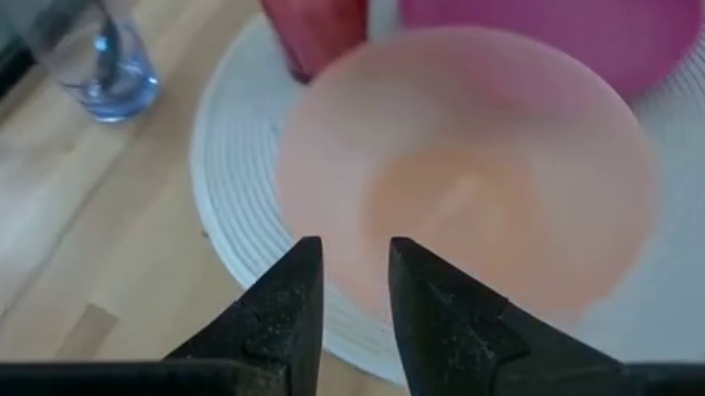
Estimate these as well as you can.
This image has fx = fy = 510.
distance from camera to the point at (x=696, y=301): 266 mm.
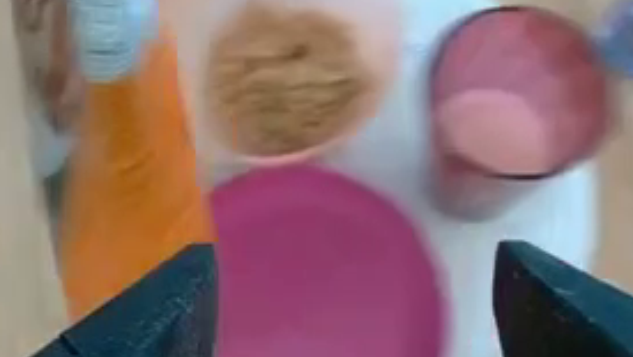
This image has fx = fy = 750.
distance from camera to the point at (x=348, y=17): 531 mm.
